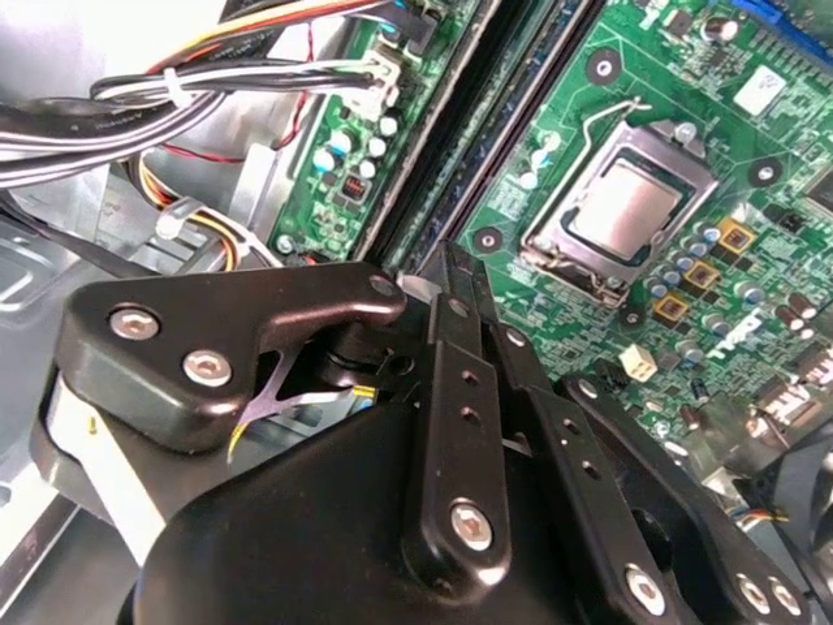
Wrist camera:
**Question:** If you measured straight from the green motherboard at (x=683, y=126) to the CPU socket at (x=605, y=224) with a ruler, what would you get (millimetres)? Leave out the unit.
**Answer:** 43

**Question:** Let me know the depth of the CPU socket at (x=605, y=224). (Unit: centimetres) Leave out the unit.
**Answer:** 20.1

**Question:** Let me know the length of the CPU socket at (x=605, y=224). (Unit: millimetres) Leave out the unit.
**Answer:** 67

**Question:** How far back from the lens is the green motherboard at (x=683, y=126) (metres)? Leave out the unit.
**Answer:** 0.182

